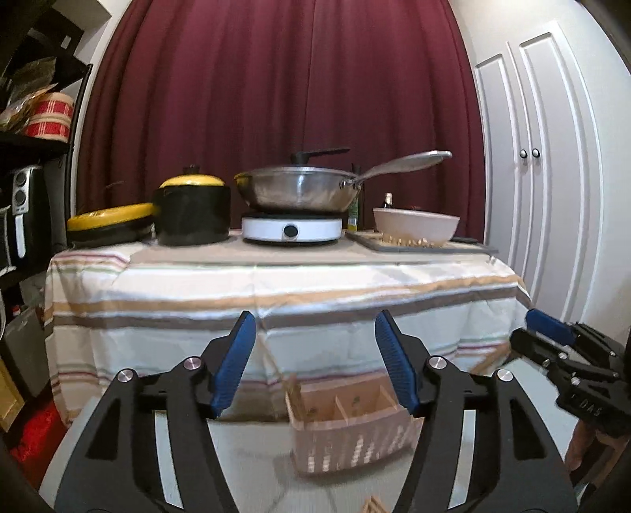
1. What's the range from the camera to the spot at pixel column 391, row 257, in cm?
50.7 cm
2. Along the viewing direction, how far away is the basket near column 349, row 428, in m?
0.206 m
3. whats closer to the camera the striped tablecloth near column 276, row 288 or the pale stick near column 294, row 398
the pale stick
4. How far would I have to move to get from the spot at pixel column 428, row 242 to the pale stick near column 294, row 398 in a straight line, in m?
0.440 m
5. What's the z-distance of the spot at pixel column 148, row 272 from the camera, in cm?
39.5 cm
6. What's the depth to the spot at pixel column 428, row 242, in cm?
51.9 cm
